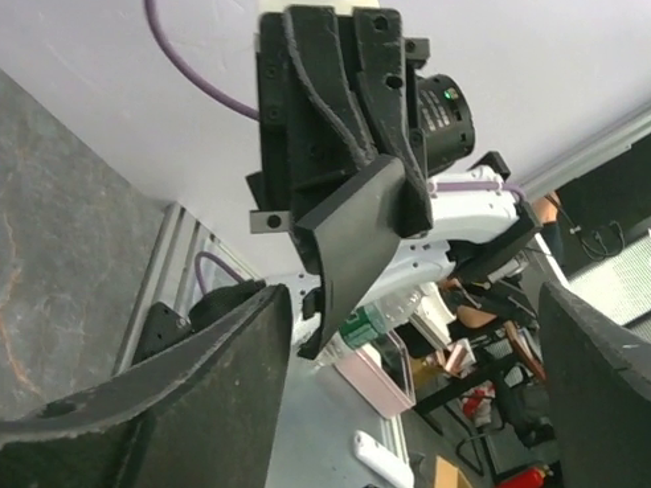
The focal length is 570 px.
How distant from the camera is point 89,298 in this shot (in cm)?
61.4

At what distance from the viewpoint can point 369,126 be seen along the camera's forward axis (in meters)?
0.21

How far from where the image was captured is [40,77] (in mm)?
721

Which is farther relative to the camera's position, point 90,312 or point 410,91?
point 90,312

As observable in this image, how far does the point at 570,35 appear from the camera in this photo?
73.2 cm

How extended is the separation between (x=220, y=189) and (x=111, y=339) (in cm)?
29.7

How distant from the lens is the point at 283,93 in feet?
0.80

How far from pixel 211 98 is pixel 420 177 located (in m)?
0.63

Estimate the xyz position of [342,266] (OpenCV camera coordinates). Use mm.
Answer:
(5, 5, 143)

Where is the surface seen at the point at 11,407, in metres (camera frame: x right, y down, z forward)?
(-0.235, 0.124, 0.484)

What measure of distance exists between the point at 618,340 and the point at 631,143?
86.0 cm

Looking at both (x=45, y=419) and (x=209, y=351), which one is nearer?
(x=45, y=419)

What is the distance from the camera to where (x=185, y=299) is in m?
0.75

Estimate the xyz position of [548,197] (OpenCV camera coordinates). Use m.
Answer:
(0.385, -0.080, 0.940)

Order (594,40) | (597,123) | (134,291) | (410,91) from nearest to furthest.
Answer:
(410,91), (134,291), (594,40), (597,123)

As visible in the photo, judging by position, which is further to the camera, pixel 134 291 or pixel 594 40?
pixel 594 40

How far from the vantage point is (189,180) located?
2.719 ft

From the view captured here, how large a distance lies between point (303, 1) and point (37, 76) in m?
0.56

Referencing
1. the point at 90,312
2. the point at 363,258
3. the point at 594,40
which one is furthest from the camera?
the point at 594,40

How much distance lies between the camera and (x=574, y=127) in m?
0.82

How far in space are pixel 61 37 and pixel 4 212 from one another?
0.24 m

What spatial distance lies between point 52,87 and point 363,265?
68.9cm

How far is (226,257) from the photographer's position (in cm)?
88.6
